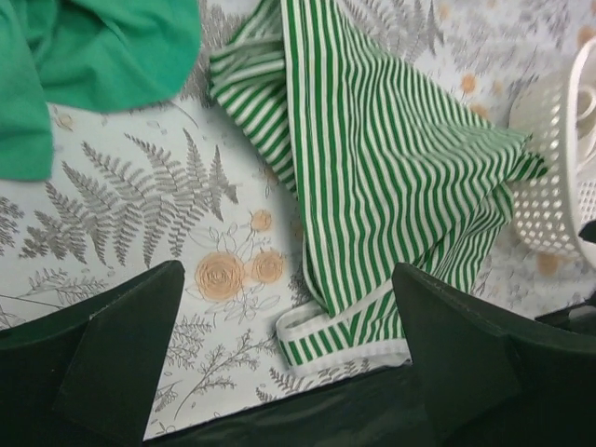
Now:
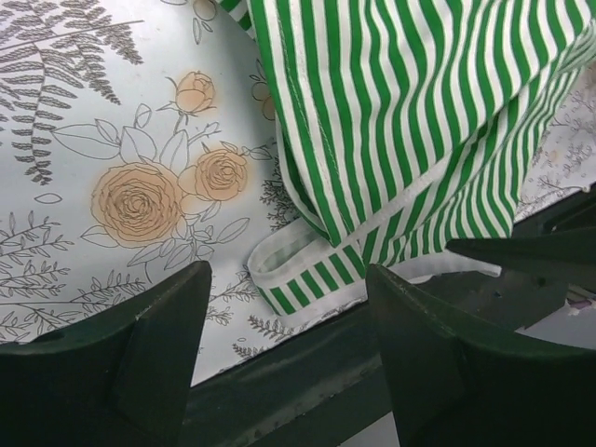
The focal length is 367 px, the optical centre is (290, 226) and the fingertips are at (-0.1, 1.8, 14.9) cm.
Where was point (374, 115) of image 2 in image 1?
[357, 240]
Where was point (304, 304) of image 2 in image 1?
[310, 359]
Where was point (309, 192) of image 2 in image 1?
[318, 281]
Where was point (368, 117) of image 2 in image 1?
[353, 242]
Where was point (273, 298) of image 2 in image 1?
[289, 350]
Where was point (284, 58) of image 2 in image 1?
[310, 206]
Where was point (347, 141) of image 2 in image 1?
[341, 253]
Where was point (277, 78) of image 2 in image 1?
[306, 215]
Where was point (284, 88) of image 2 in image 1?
[309, 221]
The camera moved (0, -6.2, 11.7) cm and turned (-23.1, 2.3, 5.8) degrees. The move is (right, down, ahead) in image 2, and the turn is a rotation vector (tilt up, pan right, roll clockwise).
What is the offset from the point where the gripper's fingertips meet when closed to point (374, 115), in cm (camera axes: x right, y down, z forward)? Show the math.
In image 1: (357, 240)
Lens distortion: small
Without the rotation = (357, 240) rotated by (23.1, -2.3, -5.8) degrees = (339, 80)
Parallax in x = 339 - 374 = -35 px
Pixels from centre = 339 - 290 = 49 px
Depth = (focal length × move right - pixels from centre × move ahead) / parallax = (367 × 0 - 49 × 11.7) / (-35) = (0 - 573.3) / (-35) = -573.3 / (-35) = 16.4 cm
Right of the camera = (x - centre x) × depth / focal length = (374 - 290) × 16.4 / 367 = 3.8 cm
Down from the camera = (y - centre y) × depth / focal length = (115 - 226) × 16.4 / 367 = -5.0 cm
Offset = (right, down, depth) - fingertips = (3.8, -5.0, 16.4) - (-0.1, 1.8, 14.9) = (3.9, -6.8, 1.5) cm
Would the fingertips close on that exact spot? no
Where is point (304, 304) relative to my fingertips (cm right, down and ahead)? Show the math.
In image 1: (310, 359)
Lens distortion: small
Without the rotation = (310, 359) rotated by (23.1, -2.3, -5.8) degrees = (300, 204)
Parallax in y = 204 - 304 = -100 px
Pixels from centre = 204 - 226 = -22 px
Depth = (focal length × move down - pixels from centre × move ahead) / parallax = (367 × (-6.2) - (-22) × 11.7) / (-100) = (-2275.4 - (-257.4)) / (-100) = -2018 / (-100) = 20.2 cm
Right of the camera = (x - centre x) × depth / focal length = (304 - 290) × 20.2 / 367 = 0.8 cm
Down from the camera = (y - centre y) × depth / focal length = (304 - 226) × 20.2 / 367 = 4.3 cm
Offset = (right, down, depth) - fingertips = (0.8, 4.3, 20.2) - (-0.1, 1.8, 14.9) = (0.9, 2.5, 5.3) cm
Would the fingertips close on that exact spot? no
